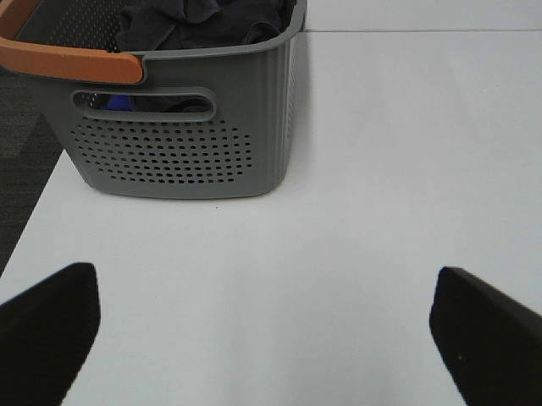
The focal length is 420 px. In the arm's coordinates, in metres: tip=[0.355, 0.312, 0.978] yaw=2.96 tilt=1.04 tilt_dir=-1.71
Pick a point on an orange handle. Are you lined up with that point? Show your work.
Orange handle: pixel (73, 60)
Going straight down, the gripper lands: below the image
Gap right in the image ≈ -0.140 m
Gap up in the image ≈ 0.201 m
Image right, in the arm's axes = (cos(yaw), sin(yaw)) = (cos(2.96), sin(2.96)) = (-0.984, 0.181)
Image up, in the arm's axes = (-sin(yaw), cos(yaw)) = (-0.181, -0.984)
Move = gap right · image right + gap up · image up = -0.140 · (-0.984, 0.181) + 0.201 · (-0.181, -0.984) = (0.101, -0.223) m
New position = tip + move = (0.355, 0.312) + (0.101, -0.223) = (0.456, 0.089) m
Length of the move = √(0.101² + (-0.223)²) = 0.245 m
Lined up (within 0.02 m)? 0.245 ≥ 0.02, so no
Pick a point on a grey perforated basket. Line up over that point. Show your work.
Grey perforated basket: pixel (182, 145)
Going straight down, the gripper lands: below the image
Gap right in the image ≈ -0.081 m
Gap up in the image ≈ 0.206 m
Image right, in the arm's axes = (cos(yaw), sin(yaw)) = (cos(2.96), sin(2.96)) = (-0.984, 0.181)
Image up, in the arm's axes = (-sin(yaw), cos(yaw)) = (-0.181, -0.984)
Move = gap right · image right + gap up · image up = -0.081 · (-0.984, 0.181) + 0.206 · (-0.181, -0.984) = (0.042, -0.217) m
New position = tip + move = (0.355, 0.312) + (0.042, -0.217) = (0.397, 0.095) m
Length of the move = √(0.042² + (-0.217)²) = 0.221 m
Lined up before the move (within 0.02 m)? 0.221 ≥ 0.02, so no
